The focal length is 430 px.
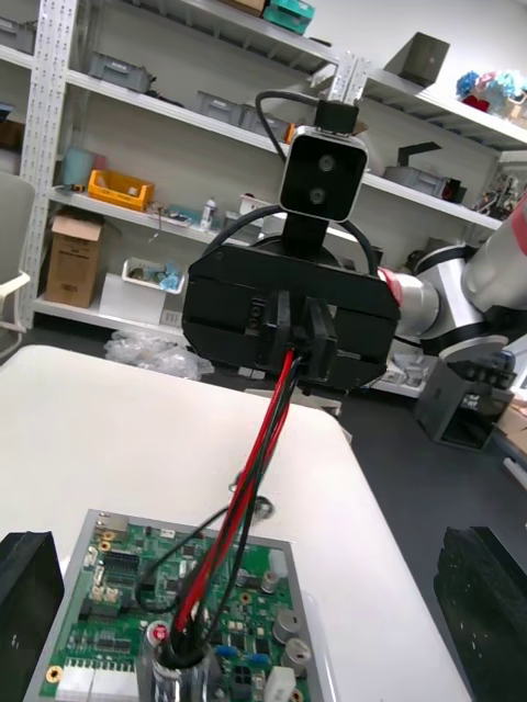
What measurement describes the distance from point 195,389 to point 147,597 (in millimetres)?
677

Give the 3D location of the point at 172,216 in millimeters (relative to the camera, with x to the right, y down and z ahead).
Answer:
(-514, -788, 2545)

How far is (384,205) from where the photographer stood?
10.055 feet

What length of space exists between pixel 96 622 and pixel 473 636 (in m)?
0.297

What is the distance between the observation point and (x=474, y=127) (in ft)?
8.375

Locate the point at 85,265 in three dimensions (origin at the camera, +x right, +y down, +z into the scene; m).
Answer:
(-1.011, -0.484, 2.484)

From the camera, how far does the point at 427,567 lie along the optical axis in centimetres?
172.3

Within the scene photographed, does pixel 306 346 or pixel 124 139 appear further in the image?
pixel 124 139

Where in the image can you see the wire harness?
(261, 449)

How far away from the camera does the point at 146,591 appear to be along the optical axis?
330 millimetres

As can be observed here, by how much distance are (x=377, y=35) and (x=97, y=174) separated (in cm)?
181.1

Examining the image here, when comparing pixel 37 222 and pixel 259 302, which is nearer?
pixel 259 302

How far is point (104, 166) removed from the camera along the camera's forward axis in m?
2.672

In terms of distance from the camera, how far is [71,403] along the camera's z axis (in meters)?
0.790

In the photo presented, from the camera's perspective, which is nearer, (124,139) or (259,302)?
(259,302)

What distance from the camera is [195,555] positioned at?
37.1 centimetres

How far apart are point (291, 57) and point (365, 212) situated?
1.096 m

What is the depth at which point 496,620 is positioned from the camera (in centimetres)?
8.1
